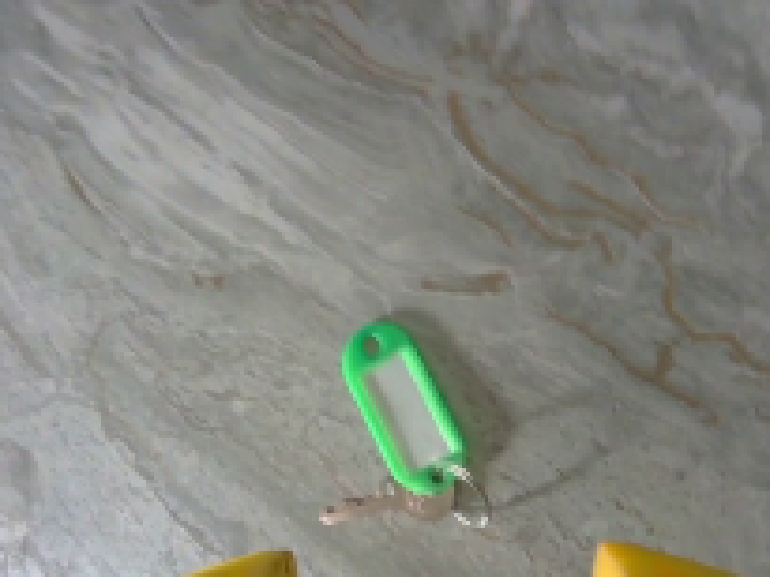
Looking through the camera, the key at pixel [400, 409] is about 15.7 cm away.
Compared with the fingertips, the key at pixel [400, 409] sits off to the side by 1.1 cm left.
